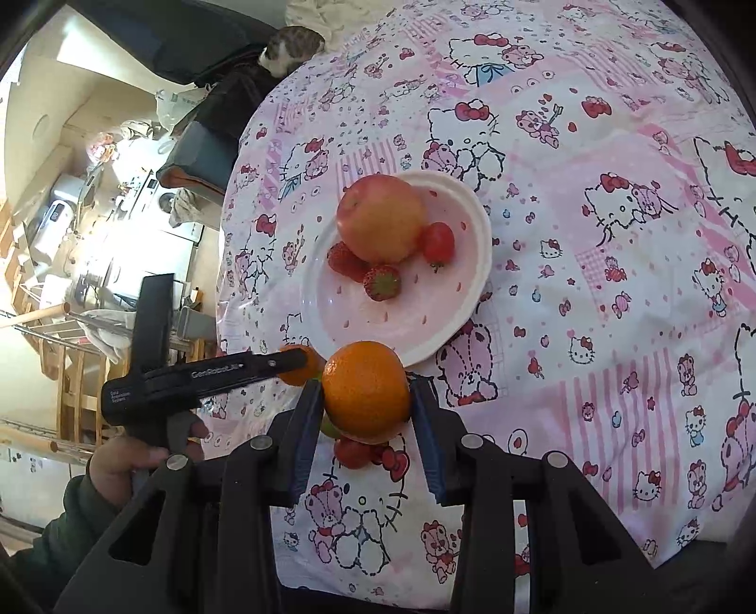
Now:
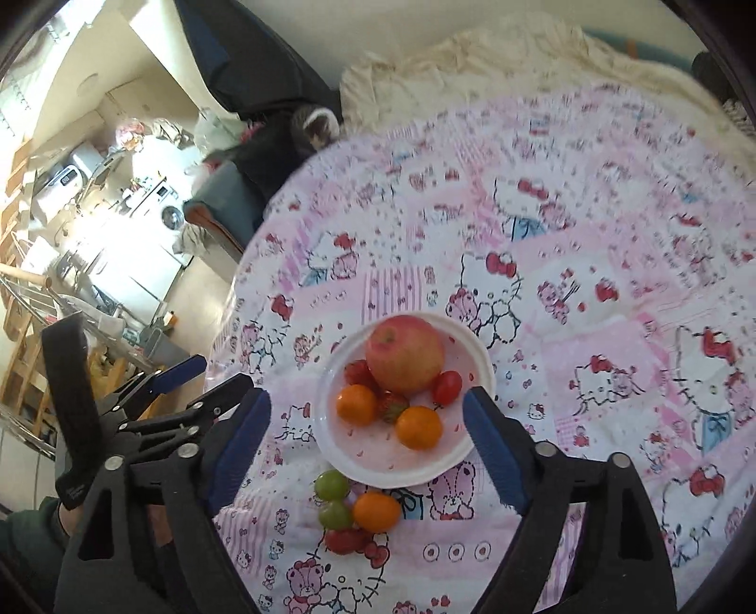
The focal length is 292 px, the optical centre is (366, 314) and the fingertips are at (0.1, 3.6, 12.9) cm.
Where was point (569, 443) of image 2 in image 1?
[600, 280]
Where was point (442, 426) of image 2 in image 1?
[438, 286]
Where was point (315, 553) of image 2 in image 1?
[332, 472]
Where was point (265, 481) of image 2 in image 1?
[276, 402]
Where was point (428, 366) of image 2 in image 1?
[407, 222]
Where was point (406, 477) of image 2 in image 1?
[408, 356]
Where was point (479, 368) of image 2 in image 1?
[470, 214]
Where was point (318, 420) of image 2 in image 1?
[311, 319]
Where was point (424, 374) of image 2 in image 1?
[405, 233]
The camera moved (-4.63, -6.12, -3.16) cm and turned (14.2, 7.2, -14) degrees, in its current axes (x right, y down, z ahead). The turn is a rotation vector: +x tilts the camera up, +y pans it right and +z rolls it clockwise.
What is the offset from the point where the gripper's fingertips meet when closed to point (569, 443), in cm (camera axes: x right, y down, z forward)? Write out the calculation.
In image 1: (600, 280)
Lens distortion: too large to triangulate
Depth ≈ 18.6 cm
Right of the camera ≈ 17.3 cm
Down from the camera ≈ 11.1 cm
From the fingertips = (right, down, depth) - fingertips = (17.3, 11.1, 18.6) - (0.1, 3.6, 12.9) = (17.2, 7.5, 5.7) cm
Between the fingers? no
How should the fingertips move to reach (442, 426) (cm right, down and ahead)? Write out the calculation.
In image 1: (438, 286)
Lens distortion: too large to triangulate
Depth ≈ 25.0 cm
Right of the camera ≈ 7.1 cm
Down from the camera ≈ 10.4 cm
From the fingertips = (right, down, depth) - fingertips = (7.1, 10.4, 25.0) - (0.1, 3.6, 12.9) = (7.0, 6.8, 12.1) cm
Between the fingers? no
